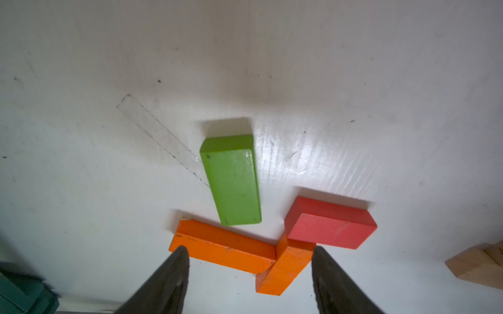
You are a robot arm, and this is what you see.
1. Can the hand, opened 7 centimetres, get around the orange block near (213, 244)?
yes
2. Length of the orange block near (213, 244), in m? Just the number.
0.087
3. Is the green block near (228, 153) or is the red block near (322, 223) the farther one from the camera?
red block
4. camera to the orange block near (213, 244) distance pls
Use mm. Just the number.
141
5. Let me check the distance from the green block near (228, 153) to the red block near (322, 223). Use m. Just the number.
0.083
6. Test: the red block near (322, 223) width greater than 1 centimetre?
yes
